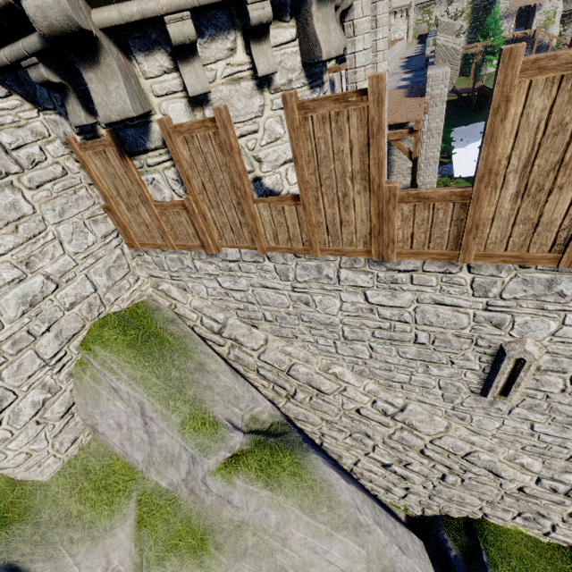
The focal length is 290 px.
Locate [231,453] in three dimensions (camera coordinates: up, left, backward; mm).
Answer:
(-3227, 1059, -5508)

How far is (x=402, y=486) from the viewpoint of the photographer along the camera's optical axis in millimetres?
8219

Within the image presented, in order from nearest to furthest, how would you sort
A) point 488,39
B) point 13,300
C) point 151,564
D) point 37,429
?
point 13,300
point 37,429
point 151,564
point 488,39

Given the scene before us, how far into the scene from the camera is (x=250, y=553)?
18.0 feet

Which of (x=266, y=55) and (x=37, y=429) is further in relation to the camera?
(x=37, y=429)

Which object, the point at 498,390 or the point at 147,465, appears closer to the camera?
the point at 498,390

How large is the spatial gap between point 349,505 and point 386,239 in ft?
18.9

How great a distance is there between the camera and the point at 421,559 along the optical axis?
24.7ft

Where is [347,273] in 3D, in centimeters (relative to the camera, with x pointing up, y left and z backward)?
(19, -99, -460)

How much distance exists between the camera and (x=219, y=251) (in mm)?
5250

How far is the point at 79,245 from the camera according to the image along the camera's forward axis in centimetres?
537

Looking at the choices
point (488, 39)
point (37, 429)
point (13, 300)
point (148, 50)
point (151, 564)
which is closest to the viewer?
point (148, 50)

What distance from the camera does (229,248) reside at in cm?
518

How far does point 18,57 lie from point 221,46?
2574 mm

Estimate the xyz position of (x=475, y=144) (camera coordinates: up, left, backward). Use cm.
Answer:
(1652, -2204, -3334)

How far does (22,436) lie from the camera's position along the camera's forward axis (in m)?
4.82

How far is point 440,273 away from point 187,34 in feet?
14.8

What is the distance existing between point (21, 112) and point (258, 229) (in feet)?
13.4

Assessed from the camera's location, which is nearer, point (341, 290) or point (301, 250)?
point (301, 250)

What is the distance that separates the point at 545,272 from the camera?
3.48 m

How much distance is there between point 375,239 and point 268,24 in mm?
3250

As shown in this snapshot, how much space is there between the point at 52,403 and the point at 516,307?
7.70m

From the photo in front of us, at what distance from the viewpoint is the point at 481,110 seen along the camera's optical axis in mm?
42156
